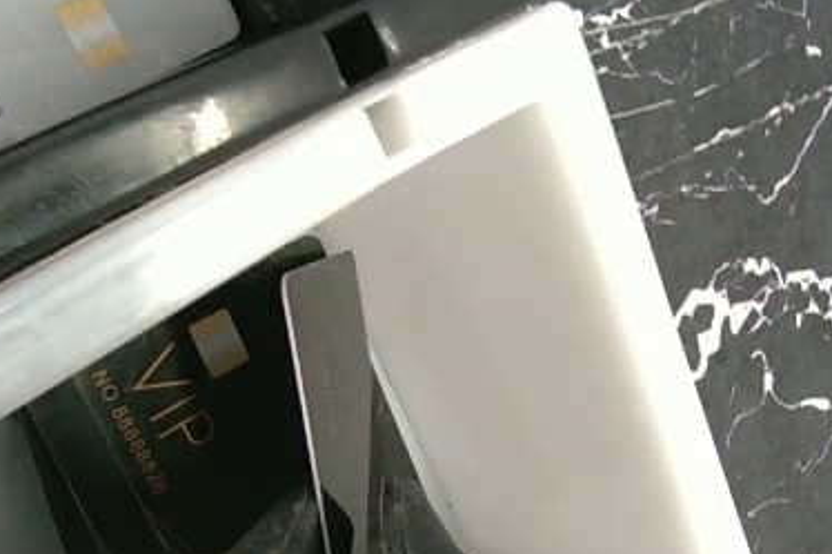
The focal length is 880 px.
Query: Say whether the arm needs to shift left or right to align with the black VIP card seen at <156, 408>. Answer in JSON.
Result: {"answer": "left"}
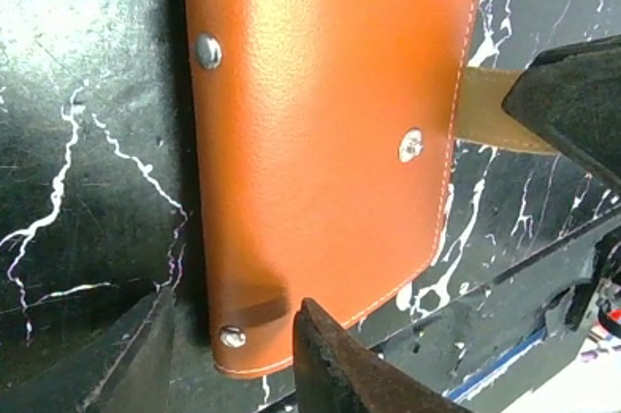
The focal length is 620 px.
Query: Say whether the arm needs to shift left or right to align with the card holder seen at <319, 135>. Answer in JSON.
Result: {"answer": "right"}
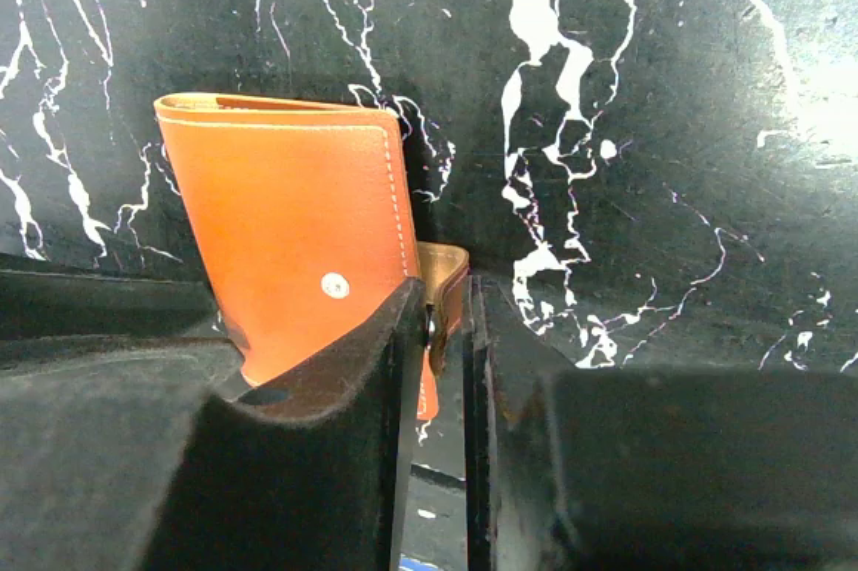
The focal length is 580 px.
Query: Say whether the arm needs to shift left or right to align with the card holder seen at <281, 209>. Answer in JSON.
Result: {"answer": "left"}
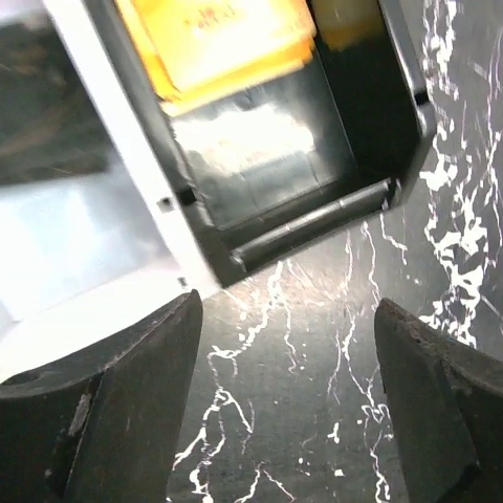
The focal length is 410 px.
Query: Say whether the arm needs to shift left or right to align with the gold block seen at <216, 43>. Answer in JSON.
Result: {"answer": "left"}
